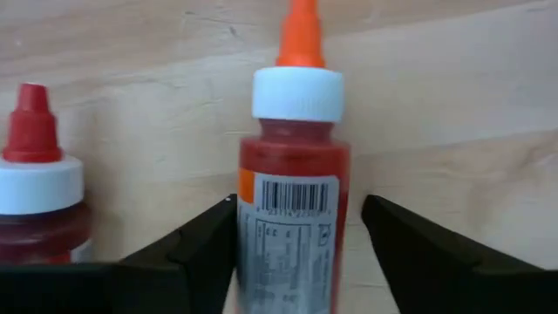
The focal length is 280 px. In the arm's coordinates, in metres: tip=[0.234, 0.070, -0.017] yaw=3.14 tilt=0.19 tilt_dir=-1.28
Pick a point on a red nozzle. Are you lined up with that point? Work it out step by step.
Red nozzle: at (31, 146)
Where the gripper would land: (307, 206)
Error right in the image: about -0.090 m
Error up in the image: about 0.025 m
Image right, in the arm's axes = (cos(yaw), sin(yaw)) = (cos(3.14), sin(3.14)) = (-1.000, 0.002)
Image up, in the arm's axes = (-sin(yaw), cos(yaw)) = (-0.002, -1.000)
Move = error right * image right + error up * image up = -0.090 * (-1.000, 0.002) + 0.025 * (-0.002, -1.000) = (0.090, -0.025) m
Target = tip + move = (0.234, 0.070) + (0.090, -0.025) = (0.324, 0.045) m
Distance to move = sqrt(0.090^2 + (-0.025)^2) = 0.093 m
Lined up (within 0.02 m)? 0.093 >= 0.02, so no
